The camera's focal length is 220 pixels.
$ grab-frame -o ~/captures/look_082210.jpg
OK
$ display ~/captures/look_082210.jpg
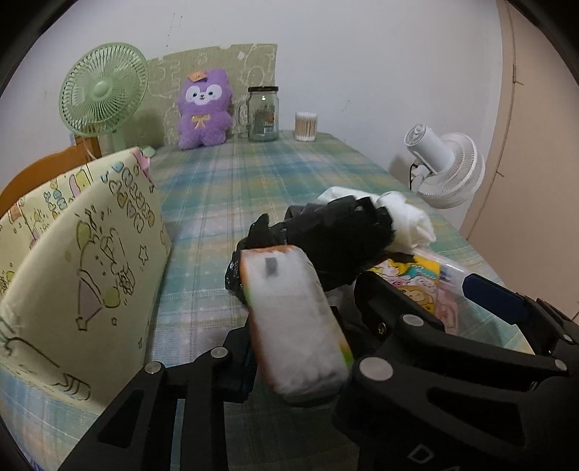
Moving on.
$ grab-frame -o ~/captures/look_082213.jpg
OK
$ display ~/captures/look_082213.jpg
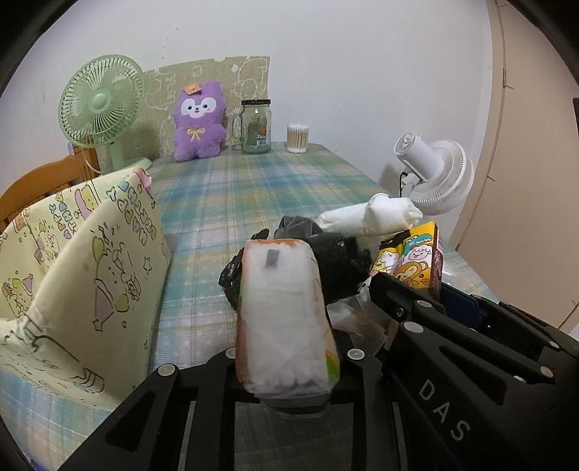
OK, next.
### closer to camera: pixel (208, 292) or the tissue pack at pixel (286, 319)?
the tissue pack at pixel (286, 319)

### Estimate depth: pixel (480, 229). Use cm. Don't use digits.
eighty-six centimetres

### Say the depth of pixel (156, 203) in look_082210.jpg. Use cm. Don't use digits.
fifteen centimetres

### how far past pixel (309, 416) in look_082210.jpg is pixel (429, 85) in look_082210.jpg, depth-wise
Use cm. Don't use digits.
forty-three centimetres

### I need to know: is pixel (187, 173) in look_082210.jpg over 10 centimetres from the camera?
yes

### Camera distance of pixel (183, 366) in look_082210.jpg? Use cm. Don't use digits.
seven centimetres

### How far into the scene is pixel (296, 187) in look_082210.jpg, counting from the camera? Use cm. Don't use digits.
twenty-nine centimetres

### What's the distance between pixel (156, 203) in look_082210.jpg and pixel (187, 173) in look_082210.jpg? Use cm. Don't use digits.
twenty-two centimetres

